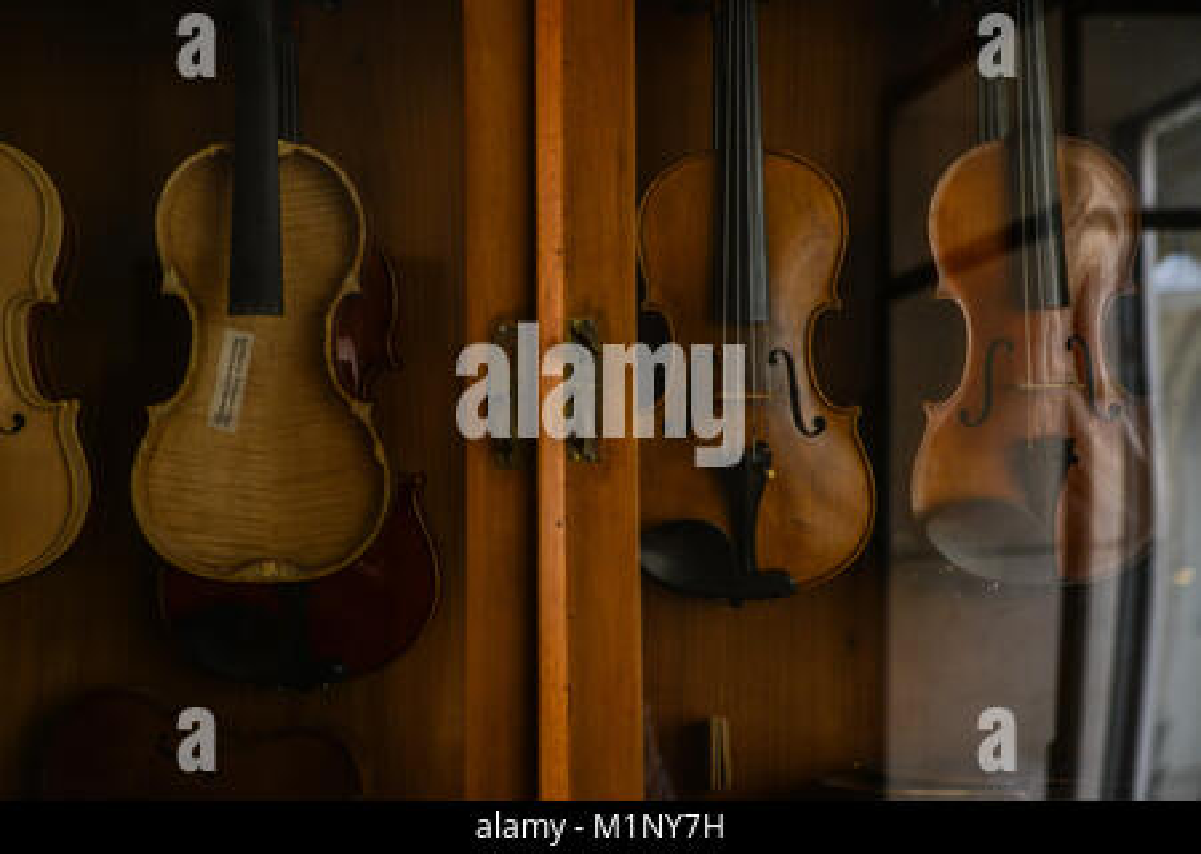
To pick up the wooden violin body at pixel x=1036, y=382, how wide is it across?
About 17cm across.
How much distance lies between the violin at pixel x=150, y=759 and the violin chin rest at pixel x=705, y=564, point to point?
About 46cm apart.
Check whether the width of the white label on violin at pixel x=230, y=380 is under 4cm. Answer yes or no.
Yes.
